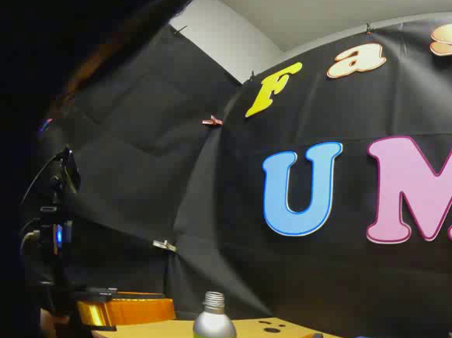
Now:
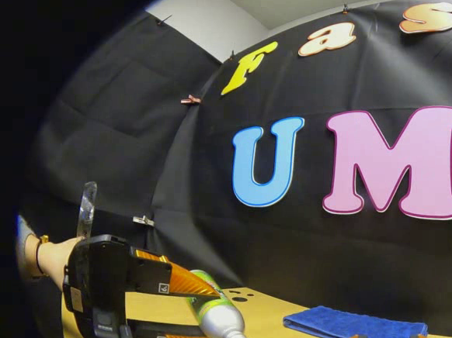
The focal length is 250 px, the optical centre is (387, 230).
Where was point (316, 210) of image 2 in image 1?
[359, 239]
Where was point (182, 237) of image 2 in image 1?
[205, 264]
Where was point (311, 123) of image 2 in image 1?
[350, 149]
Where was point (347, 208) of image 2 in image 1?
[393, 238]
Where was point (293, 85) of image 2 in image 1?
[326, 109]
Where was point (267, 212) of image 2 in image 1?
[303, 241]
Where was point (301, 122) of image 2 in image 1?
[339, 147]
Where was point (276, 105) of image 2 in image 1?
[308, 129]
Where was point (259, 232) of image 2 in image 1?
[292, 261]
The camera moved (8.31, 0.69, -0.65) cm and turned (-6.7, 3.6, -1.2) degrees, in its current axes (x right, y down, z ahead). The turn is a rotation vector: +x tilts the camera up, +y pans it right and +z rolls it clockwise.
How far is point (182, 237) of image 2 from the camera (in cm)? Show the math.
Same point in image 1: (205, 264)
Lens distortion: too large to triangulate
Depth ≈ 92.1 cm
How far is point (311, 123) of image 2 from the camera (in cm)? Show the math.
Same point in image 1: (350, 149)
Lens distortion: too large to triangulate
Depth ≈ 71.2 cm
